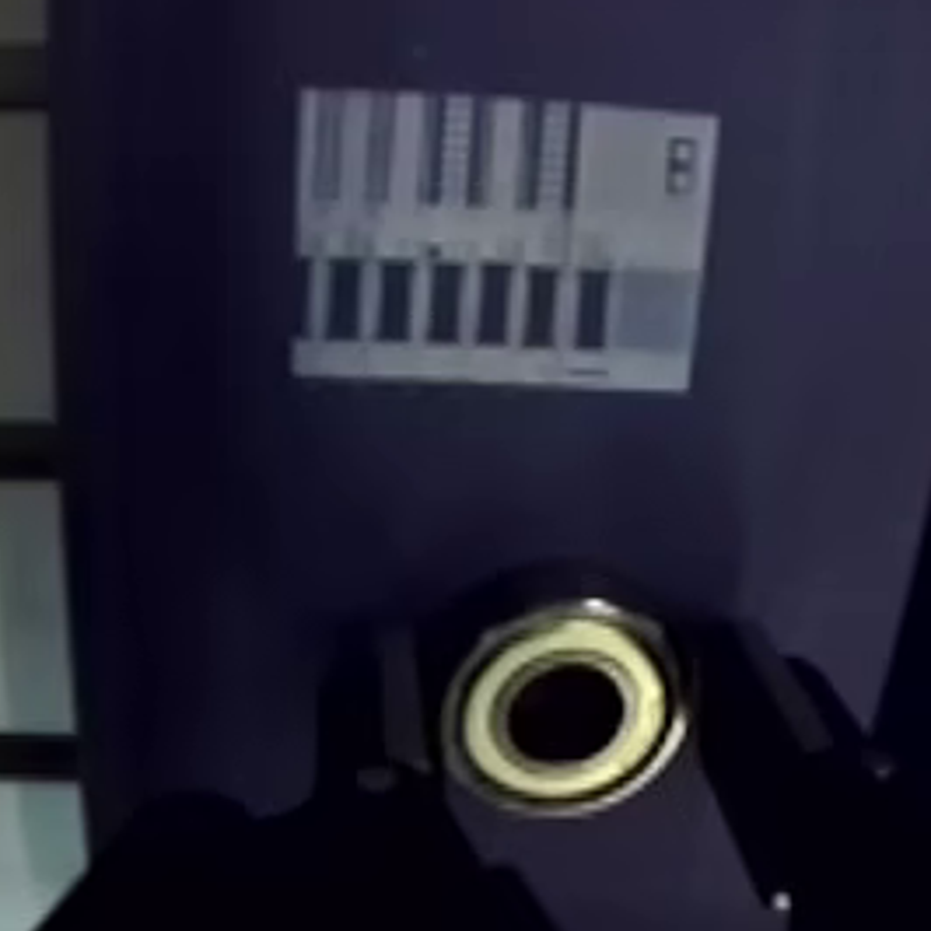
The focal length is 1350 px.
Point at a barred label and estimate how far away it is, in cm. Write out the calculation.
Position in the image: (505, 236)
Opposite edges: (295, 230), (704, 249)
Size in the image = sqrt((704 - 295)^2 + (249 - 230)^2) = 409 px
Actual size ≈ 5.0 cm
Depth = focal length * actual size / size in the image = 1350 * 5.0 / 409 = 16.5 cm
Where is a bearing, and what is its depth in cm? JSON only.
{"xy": [561, 712], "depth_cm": 18.2}
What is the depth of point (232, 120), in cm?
15.1
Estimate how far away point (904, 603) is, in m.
0.183
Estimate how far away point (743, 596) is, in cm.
18.2
